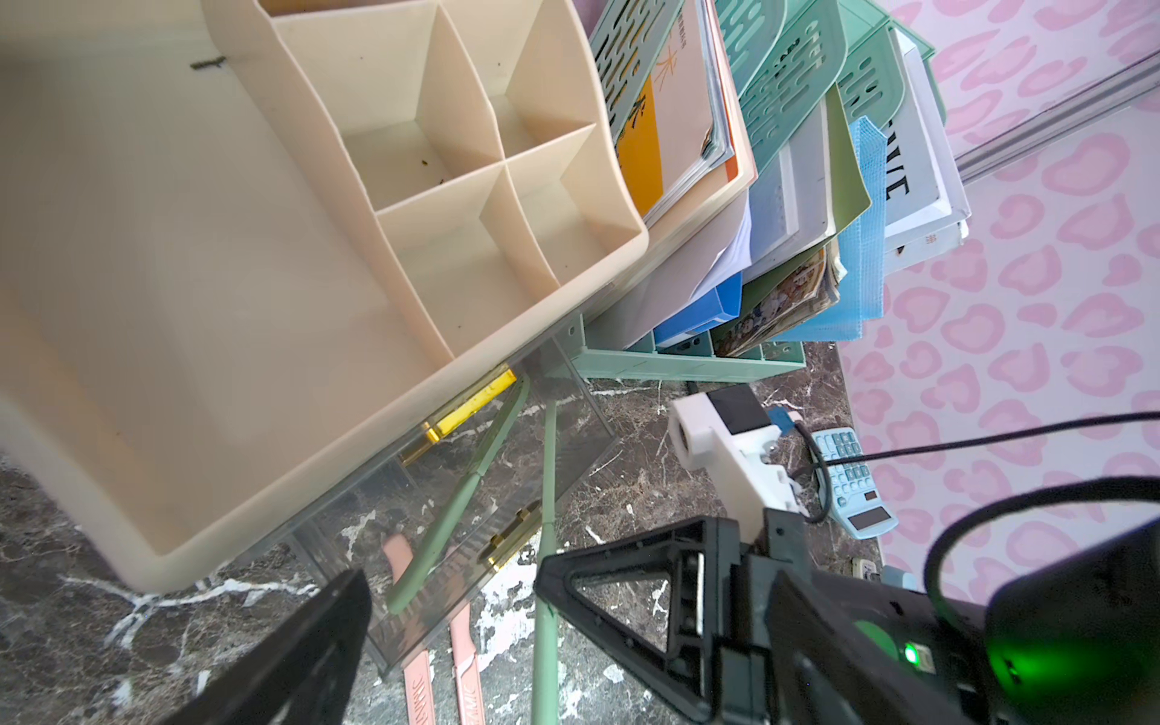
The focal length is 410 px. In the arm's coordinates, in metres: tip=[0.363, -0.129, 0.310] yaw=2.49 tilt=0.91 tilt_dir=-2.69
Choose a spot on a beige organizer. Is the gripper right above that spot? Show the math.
Beige organizer: at (287, 248)
Spot straight below the gripper: (391, 527)
Gap right in the picture ~ -0.077 m
Gap up in the picture ~ 0.099 m
Picture right, in the arm's axes = (cos(yaw), sin(yaw)) = (cos(2.49), sin(2.49)) = (-0.795, 0.606)
Picture up, in the arm's axes = (-sin(yaw), cos(yaw)) = (-0.606, -0.795)
Move = gap right * picture right + gap up * picture up = -0.077 * (-0.795, 0.606) + 0.099 * (-0.606, -0.795) = (0.001, -0.125) m
New position = tip + move = (0.363, -0.129) + (0.001, -0.125) = (0.364, -0.254) m
Distance to move = sqrt(0.001**2 + (-0.125)**2) = 0.125 m
Lined up (within 0.02 m)? 0.125 >= 0.02, so no
